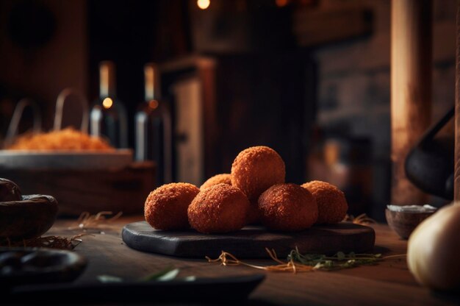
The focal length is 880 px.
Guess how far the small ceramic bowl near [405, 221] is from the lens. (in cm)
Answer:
85.2 centimetres
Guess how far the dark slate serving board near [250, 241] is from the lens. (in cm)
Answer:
76.0 centimetres
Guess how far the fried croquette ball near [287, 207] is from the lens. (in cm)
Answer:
77.2 centimetres
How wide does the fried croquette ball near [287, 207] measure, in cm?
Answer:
5.2 centimetres
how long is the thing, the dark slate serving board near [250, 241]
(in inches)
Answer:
8.5 inches
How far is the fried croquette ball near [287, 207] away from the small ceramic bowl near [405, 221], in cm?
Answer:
14.5 centimetres
